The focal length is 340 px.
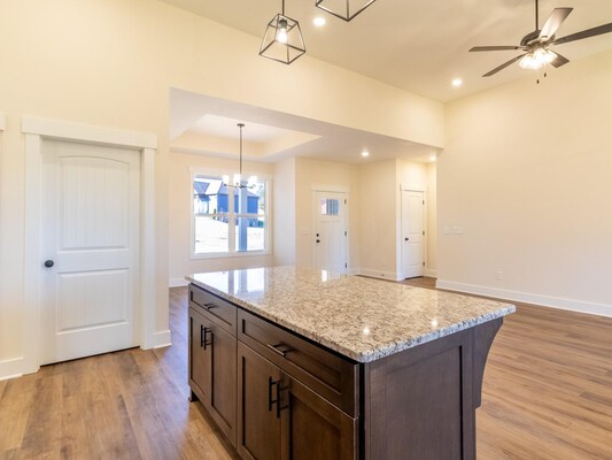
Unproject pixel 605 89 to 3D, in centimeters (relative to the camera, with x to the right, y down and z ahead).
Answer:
(393, -184, 420)

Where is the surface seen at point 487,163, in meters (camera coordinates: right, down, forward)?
(3.05, -1.11, 5.47)

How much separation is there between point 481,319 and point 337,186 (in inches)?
257

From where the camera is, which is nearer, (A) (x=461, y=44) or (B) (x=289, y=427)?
(B) (x=289, y=427)

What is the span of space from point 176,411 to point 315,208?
215 inches

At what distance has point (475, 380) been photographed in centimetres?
138

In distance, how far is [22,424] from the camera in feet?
7.08

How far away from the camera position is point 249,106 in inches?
156

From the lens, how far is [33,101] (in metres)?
2.90

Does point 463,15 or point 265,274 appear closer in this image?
point 265,274

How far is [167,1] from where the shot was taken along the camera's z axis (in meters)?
3.42

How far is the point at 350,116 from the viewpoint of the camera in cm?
480

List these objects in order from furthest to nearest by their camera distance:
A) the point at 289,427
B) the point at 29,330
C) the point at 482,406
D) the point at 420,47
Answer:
1. the point at 420,47
2. the point at 29,330
3. the point at 482,406
4. the point at 289,427

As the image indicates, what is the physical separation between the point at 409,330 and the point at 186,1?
3.81m

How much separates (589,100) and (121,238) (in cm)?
600

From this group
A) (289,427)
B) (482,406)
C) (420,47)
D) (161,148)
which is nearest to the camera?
(289,427)

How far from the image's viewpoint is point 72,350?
10.3ft

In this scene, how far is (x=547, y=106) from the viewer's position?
4738 mm

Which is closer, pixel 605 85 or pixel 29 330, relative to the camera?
pixel 29 330

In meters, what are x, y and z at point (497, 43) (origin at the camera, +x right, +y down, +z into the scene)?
(2.35, -2.28, 3.97)

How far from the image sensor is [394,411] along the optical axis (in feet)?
3.60

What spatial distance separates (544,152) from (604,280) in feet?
6.30

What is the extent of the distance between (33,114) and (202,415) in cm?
278
